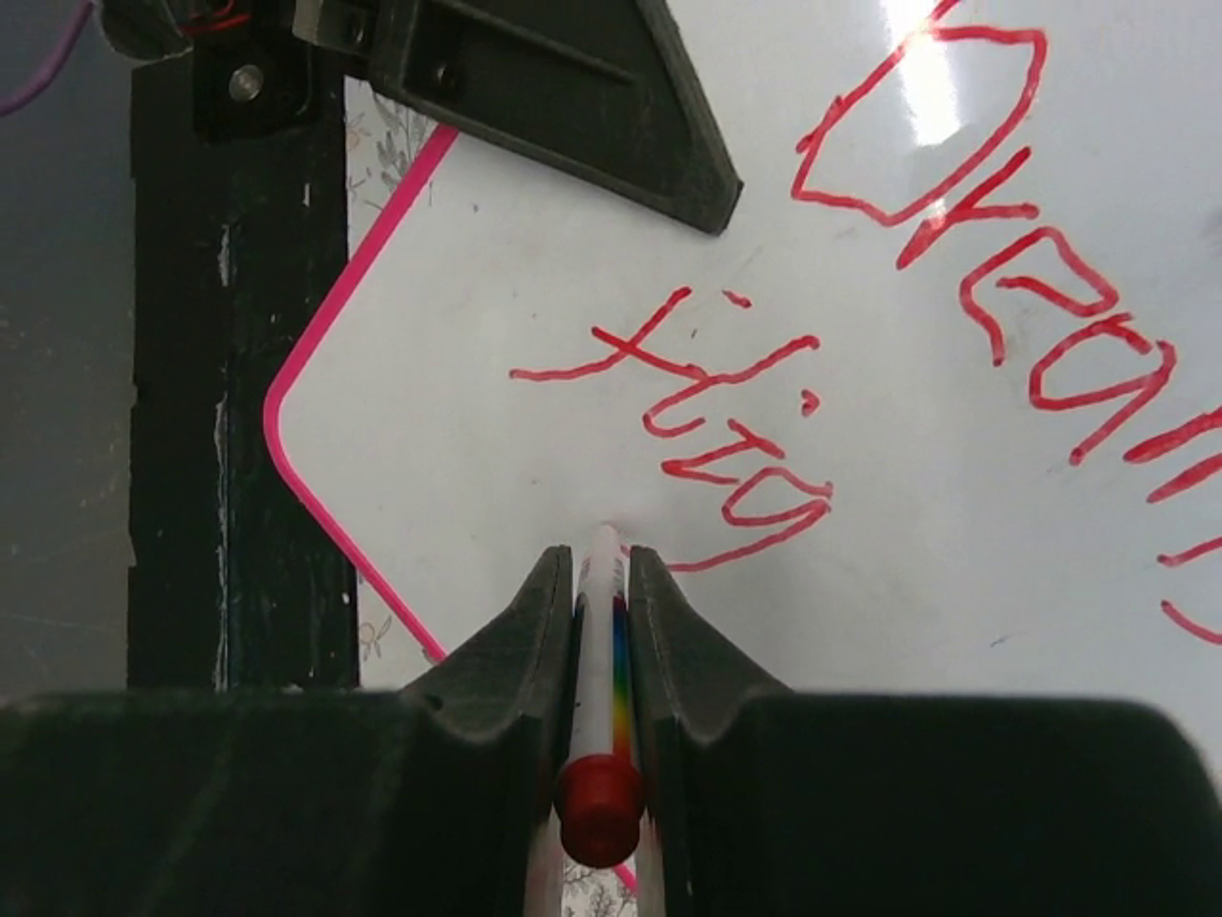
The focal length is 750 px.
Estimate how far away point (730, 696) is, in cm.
8.0
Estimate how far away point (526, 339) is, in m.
0.199
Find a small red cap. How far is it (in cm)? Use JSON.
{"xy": [600, 791], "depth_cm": 8.1}
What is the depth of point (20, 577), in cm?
37.6
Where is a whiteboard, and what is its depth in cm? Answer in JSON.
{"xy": [905, 415], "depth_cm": 16.6}
